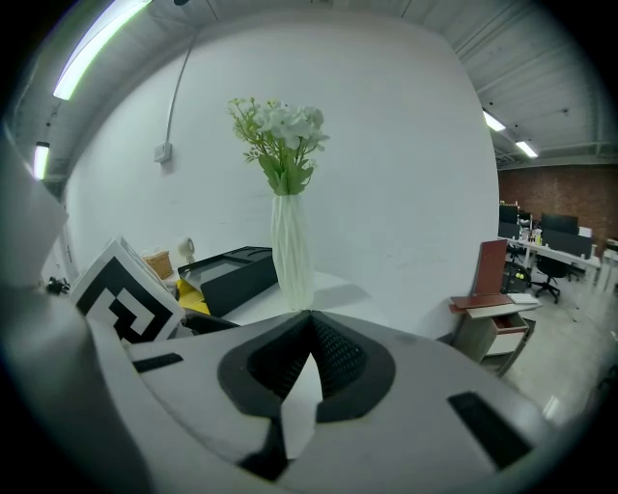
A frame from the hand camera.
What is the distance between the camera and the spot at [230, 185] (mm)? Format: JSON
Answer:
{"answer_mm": 539}
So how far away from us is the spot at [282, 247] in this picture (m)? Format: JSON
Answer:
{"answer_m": 0.232}
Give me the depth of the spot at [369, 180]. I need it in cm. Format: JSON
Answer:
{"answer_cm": 54.0}
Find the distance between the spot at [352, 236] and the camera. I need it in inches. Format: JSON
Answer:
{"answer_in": 22.9}
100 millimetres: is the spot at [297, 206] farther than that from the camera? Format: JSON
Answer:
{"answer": true}
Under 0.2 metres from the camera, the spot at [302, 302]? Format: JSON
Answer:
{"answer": false}
